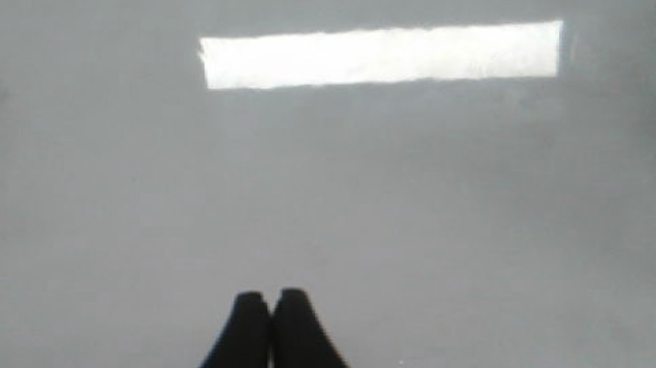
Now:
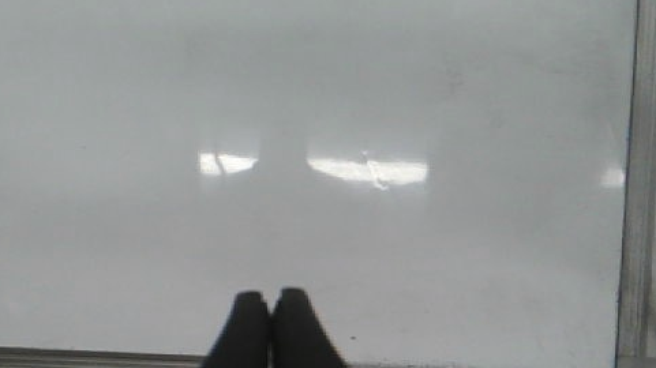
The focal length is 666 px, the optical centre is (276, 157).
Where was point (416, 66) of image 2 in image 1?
[457, 93]
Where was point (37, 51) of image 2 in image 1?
[100, 93]
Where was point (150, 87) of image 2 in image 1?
[202, 121]
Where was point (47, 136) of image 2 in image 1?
[100, 168]
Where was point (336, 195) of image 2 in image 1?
[387, 218]
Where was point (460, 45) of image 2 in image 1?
[498, 74]
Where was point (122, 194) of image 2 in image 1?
[168, 221]
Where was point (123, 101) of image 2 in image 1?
[175, 134]
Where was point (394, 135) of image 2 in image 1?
[443, 157]
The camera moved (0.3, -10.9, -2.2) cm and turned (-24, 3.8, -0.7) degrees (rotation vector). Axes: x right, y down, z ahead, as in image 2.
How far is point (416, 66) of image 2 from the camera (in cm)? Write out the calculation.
Same point in image 1: (457, 93)
Lens distortion: small
Without the rotation = (457, 93) rotated by (24, -3.8, 0.7) degrees = (434, -213)
Disparity in y = -213 − 66 = -279 px
Pixels from centre = -213 − 157 = -370 px
Depth = (focal length × move down − pixels from centre × move ahead) / disparity = (666 × (-10.9) − (-370) × (-2.2)) / (-279) = (-7259.4 − 814) / (-279) = -8073.4 / (-279) = 28.9 cm
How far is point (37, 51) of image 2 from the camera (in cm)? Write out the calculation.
Same point in image 1: (100, 93)
Lens distortion: small
Without the rotation = (100, 93) rotated by (24, -3.8, 0.7) degrees = (24, -228)
Disparity in y = -228 − 51 = -279 px
Pixels from centre = -228 − 157 = -385 px
Depth = (focal length × move down − pixels from centre × move ahead) / disparity = (666 × (-10.9) − (-385) × (-2.2)) / (-279) = (-7259.4 − 847) / (-279) = -8106.4 / (-279) = 29.1 cm
